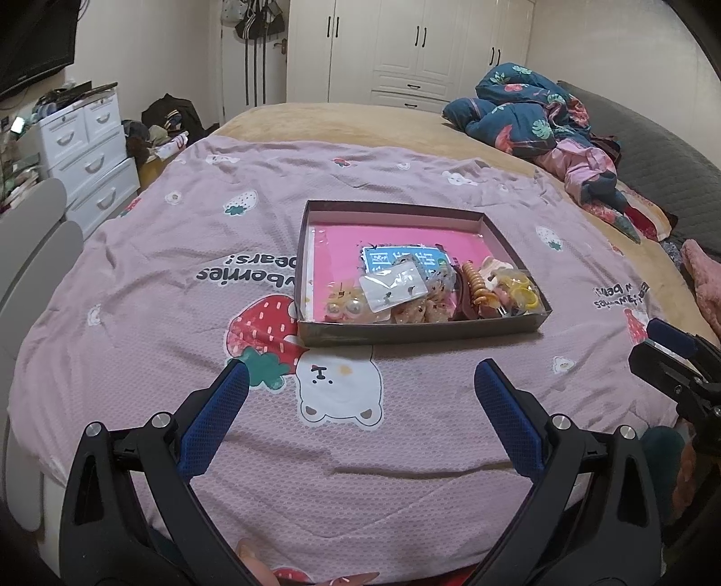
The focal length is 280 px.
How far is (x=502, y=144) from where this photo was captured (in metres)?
1.029

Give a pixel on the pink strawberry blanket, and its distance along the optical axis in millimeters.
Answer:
(180, 280), 300 millimeters

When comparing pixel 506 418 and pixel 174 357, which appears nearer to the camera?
pixel 506 418

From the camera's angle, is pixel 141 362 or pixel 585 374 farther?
pixel 585 374

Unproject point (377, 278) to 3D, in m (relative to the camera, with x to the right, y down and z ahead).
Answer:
(0.018, -0.009, 0.282)

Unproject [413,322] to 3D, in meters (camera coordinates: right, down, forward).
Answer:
(0.053, 0.035, 0.270)

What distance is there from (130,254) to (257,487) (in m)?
0.368

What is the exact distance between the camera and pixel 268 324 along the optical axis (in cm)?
27.9

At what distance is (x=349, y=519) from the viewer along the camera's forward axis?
0.155 m

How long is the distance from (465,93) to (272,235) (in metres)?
2.812

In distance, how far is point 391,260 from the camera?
36.7 cm

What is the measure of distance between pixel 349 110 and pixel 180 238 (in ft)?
4.136

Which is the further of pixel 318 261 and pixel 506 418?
pixel 318 261

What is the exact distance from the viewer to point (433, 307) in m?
0.288

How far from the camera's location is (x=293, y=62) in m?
1.841

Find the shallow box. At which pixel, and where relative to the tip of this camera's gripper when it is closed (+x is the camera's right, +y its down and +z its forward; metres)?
(419, 331), offset (0.058, 0.008, 0.133)

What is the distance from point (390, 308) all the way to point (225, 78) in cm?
346.0

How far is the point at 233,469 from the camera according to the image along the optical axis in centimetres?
16.8

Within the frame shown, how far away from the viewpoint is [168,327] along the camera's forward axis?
250 millimetres
